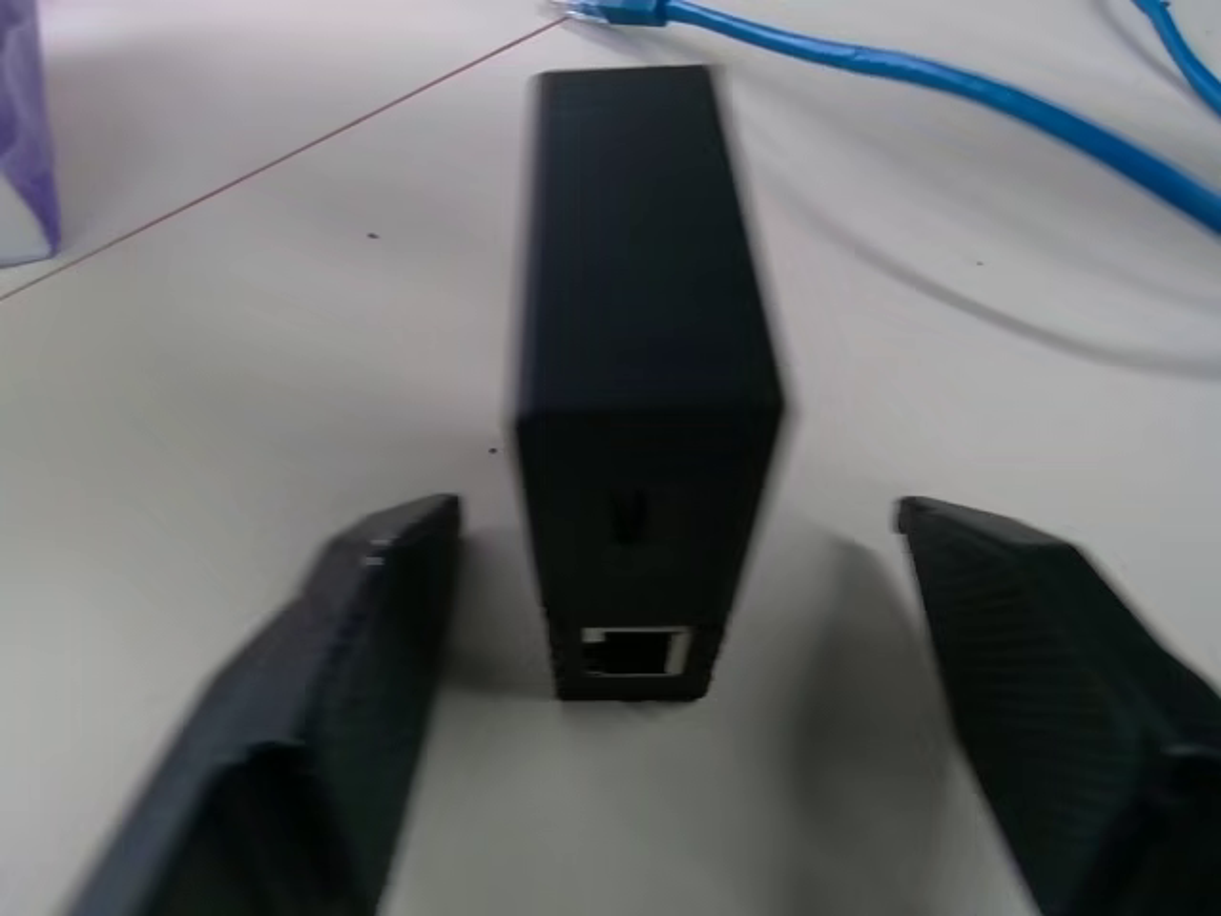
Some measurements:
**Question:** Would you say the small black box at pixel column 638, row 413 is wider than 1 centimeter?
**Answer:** Yes.

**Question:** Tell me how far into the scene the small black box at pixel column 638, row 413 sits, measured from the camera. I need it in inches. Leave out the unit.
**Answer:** 2.2

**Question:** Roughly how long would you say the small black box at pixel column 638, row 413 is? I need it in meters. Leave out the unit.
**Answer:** 0.071

